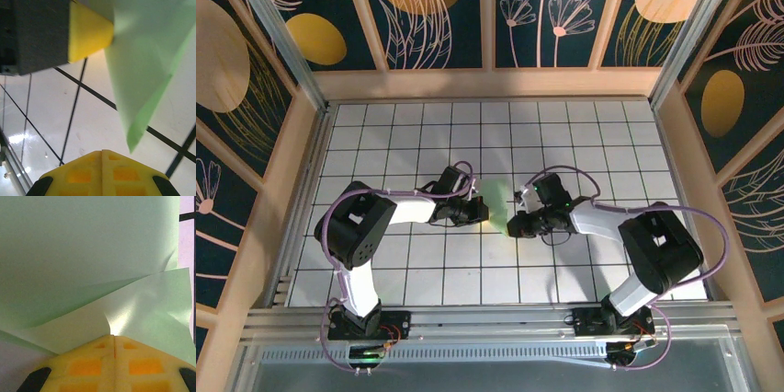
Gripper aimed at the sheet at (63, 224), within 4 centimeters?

No.

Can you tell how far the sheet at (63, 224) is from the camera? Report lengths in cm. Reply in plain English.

The camera is separated from the sheet at (63, 224) by 7.1 centimeters.

